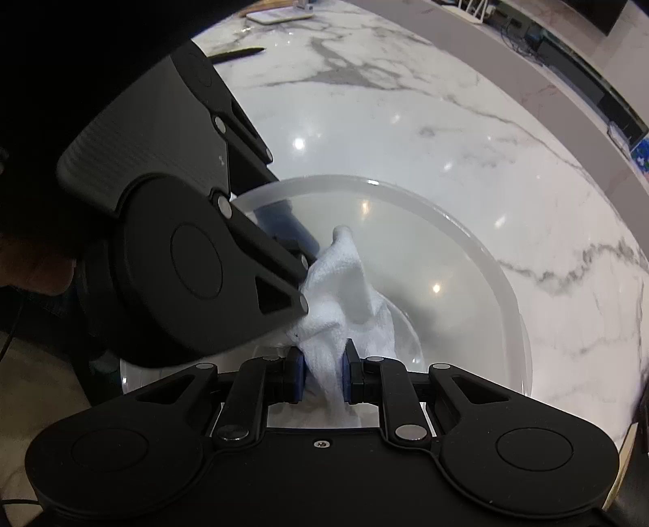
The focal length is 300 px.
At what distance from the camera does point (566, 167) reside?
31.1 centimetres

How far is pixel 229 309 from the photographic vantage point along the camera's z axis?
0.07 m

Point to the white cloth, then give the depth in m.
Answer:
[345, 283], 0.129 m

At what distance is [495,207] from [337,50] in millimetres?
290

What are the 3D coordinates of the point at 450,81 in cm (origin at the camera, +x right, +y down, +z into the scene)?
(18.1, -27.2, 33.8)

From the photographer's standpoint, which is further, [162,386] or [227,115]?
[227,115]

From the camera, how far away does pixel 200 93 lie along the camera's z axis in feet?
0.28

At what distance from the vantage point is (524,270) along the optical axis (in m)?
0.22

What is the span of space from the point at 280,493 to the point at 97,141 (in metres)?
0.07

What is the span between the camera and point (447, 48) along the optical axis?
3.456 feet

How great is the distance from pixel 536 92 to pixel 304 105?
126.6 cm

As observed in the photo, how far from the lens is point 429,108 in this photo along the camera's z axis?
29.2 cm

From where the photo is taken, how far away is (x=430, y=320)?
18.9 cm

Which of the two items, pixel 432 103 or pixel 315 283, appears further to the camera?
pixel 432 103

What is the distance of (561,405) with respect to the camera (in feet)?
0.57

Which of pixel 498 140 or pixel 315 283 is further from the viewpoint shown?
pixel 498 140

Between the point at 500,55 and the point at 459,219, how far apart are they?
1.30m

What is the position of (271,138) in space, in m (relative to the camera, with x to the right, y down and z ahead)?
(-0.043, -0.114, 0.235)
